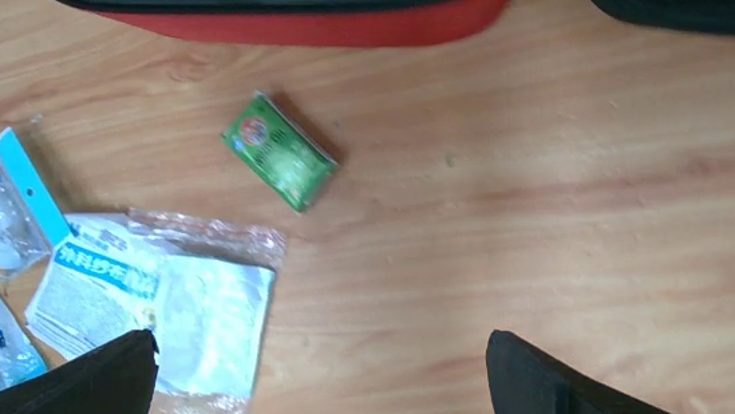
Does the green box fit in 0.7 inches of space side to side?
No.
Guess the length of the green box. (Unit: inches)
2.4 inches.
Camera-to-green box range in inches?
12.3 inches.
